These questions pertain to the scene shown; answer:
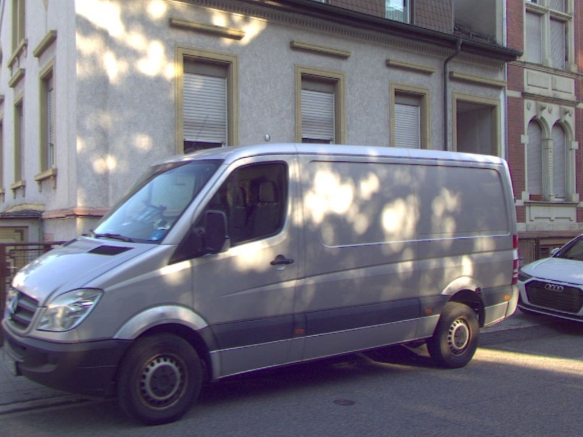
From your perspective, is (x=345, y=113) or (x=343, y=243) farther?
(x=345, y=113)

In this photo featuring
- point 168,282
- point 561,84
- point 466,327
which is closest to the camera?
point 168,282

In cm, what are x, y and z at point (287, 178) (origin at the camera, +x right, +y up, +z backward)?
(-5, 35, -517)

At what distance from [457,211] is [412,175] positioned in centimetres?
82

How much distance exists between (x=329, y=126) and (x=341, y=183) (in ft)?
24.5

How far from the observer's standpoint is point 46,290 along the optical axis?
4.09 m

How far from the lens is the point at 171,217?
4.55 metres

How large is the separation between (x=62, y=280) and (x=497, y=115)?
1464cm

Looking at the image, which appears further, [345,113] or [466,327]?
[345,113]

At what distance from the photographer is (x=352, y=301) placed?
5.67 metres

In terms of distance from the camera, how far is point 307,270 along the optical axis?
5.21 metres

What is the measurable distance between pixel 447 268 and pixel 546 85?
44.5ft

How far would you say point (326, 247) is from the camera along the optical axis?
541 centimetres

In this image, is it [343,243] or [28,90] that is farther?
[28,90]

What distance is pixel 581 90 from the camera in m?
19.0

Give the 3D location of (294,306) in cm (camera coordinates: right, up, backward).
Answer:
(1, -76, -515)

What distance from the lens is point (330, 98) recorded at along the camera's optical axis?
12923 millimetres

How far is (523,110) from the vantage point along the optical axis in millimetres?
17170

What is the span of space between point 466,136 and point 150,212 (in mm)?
13524

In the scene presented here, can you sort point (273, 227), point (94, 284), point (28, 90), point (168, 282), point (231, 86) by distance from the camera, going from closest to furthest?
point (94, 284) → point (168, 282) → point (273, 227) → point (231, 86) → point (28, 90)

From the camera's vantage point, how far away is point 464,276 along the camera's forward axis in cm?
665

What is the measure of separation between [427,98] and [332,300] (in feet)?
33.9

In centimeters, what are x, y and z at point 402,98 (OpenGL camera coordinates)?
(270, 283, -1440)
